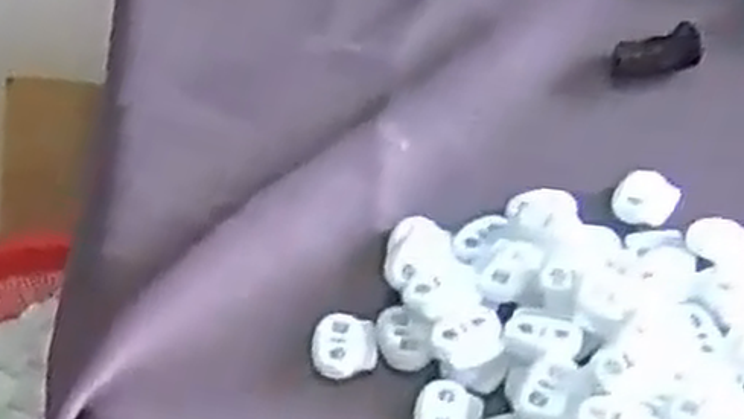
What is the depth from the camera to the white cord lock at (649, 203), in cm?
39.3
